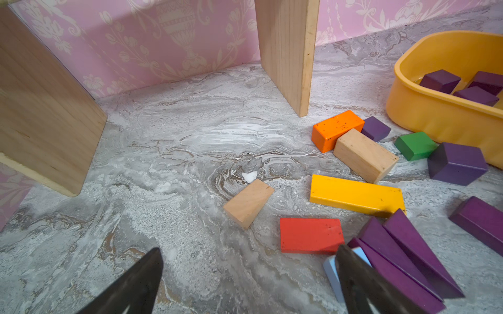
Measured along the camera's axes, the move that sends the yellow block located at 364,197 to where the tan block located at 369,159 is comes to 0.5 inches right, 1.5 inches up and 0.4 inches forward.
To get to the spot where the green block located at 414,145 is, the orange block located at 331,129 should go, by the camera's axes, 3.7 inches right, 0.8 inches down and 0.7 inches back.
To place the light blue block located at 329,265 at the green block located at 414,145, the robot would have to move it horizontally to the right in the image.
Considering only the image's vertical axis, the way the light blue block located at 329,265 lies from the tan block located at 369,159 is down.
